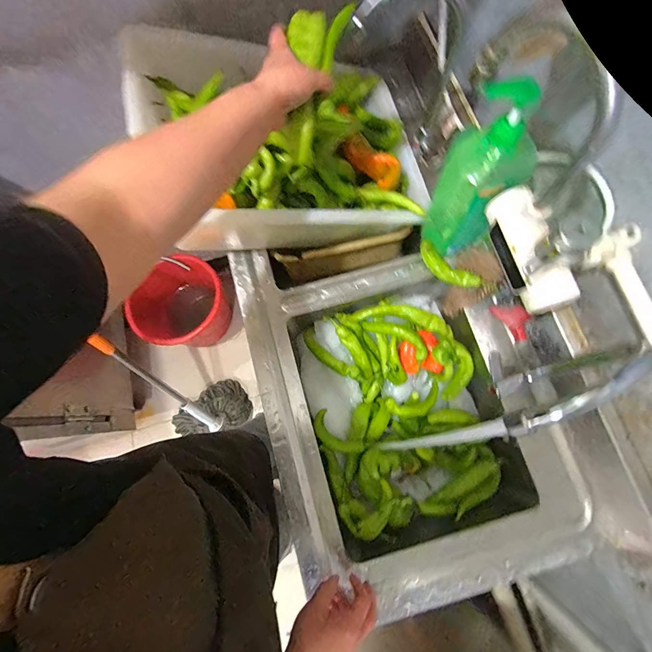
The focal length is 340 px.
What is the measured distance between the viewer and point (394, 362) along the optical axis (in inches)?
26.01

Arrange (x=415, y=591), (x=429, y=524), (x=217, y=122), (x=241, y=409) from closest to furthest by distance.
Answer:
(x=217, y=122) → (x=415, y=591) → (x=429, y=524) → (x=241, y=409)

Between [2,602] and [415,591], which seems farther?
[415,591]

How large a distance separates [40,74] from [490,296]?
924mm

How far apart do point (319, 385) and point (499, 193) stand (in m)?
0.427

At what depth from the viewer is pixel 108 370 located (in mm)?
1156

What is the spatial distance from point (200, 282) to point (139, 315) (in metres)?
0.256

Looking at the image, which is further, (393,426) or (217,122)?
(393,426)

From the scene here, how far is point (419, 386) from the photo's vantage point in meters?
0.667

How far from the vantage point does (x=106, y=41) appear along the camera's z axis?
23.90 inches

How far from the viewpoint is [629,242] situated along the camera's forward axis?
1.342 ft

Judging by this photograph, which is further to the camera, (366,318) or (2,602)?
(366,318)

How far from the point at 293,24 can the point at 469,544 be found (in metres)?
0.734

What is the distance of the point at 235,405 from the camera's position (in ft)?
4.080

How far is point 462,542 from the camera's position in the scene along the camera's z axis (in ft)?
1.641

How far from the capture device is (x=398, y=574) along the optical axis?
1.634 ft

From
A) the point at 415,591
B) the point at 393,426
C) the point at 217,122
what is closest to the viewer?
the point at 217,122

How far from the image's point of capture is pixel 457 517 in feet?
1.870

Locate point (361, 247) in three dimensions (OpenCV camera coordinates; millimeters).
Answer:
(69, -154, 667)

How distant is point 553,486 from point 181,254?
124.9 centimetres

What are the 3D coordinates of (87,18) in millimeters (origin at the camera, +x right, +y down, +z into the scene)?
(-399, -512, 567)

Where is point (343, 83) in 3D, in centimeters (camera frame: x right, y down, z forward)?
(3.3, -46.5, 65.1)

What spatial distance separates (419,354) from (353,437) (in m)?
0.199
